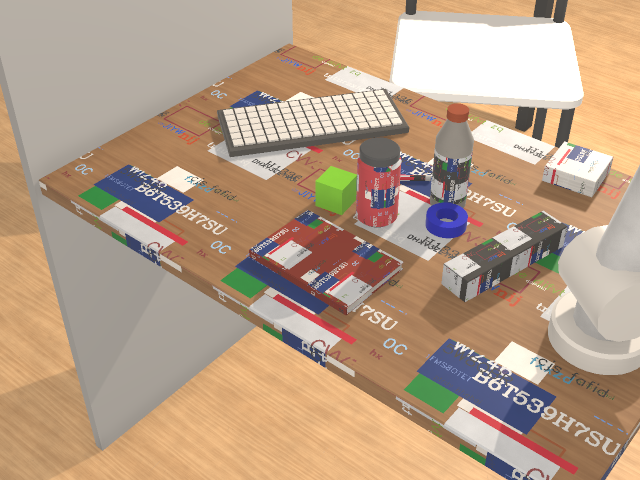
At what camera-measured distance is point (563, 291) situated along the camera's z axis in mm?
1152

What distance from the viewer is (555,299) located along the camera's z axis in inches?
44.90

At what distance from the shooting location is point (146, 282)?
1.66 m

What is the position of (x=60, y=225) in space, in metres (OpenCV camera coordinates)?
(-0.424, -0.024, 1.426)

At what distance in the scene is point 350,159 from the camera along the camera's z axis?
1392 millimetres

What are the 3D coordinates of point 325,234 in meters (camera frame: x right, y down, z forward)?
(0.008, -0.008, 1.225)

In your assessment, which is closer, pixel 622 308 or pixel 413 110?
pixel 622 308

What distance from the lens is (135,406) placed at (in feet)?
5.89

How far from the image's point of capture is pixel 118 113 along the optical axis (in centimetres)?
142.5

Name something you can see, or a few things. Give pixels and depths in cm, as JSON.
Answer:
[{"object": "bottle", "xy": [452, 158], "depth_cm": 122.3}, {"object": "box", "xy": [577, 169], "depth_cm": 131.9}]

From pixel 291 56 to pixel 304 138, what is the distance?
309mm

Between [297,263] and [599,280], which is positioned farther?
[297,263]

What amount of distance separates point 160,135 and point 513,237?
2.015 feet

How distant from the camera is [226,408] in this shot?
6.081 ft

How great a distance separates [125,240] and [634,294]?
699 mm

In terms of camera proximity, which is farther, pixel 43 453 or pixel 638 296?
pixel 43 453

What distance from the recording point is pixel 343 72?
161.1 cm

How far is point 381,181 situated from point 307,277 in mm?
170
